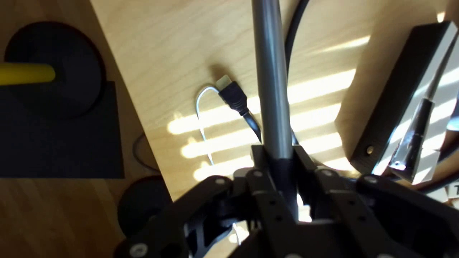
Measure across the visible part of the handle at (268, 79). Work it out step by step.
True size ≈ 1.6 cm
Edge pixels: (257, 80), (286, 78)
Size in the image = √((286 - 257)² + (80 - 78)²) = 29 px
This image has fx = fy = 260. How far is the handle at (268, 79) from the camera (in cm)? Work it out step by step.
Distance from the camera = focal length · true size / size in the image = 260 · 1.6 / 29 = 14.3 cm
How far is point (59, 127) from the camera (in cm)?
104.1
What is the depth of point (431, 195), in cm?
27.9
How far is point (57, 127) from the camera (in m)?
1.041
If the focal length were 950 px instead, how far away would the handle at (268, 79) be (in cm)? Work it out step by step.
Distance from the camera = focal length · true size / size in the image = 950 · 1.6 / 29 = 52.4 cm
